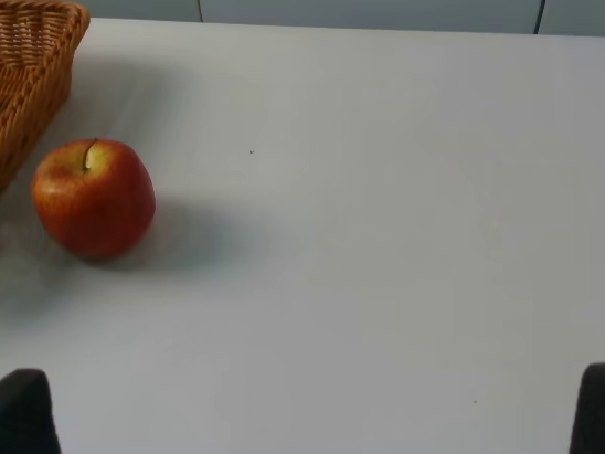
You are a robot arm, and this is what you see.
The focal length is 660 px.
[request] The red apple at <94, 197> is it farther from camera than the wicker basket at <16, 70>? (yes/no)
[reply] no
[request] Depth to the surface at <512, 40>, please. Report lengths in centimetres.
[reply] 64.1 cm
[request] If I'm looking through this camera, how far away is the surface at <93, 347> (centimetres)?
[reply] 42.7 cm
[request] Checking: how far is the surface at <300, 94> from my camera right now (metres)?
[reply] 0.597 m
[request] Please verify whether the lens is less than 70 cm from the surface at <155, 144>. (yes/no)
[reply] yes
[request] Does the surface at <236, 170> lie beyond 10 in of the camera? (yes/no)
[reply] yes
